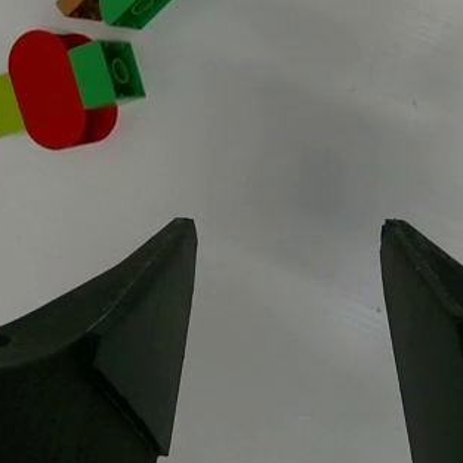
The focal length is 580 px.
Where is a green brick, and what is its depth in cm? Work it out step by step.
Pixel: (107, 74)
Opposite edges: (78, 79), (137, 64)
Span in pixels = √((137 - 78)² + (79 - 64)²) = 61 px
Actual span ≈ 3.3 cm
Distance from the camera = focal length × actual span / span in pixels = 580 × 3.3 / 61 = 31.4 cm
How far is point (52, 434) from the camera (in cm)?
6.0
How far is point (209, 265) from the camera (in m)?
0.32
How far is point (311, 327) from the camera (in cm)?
31.1
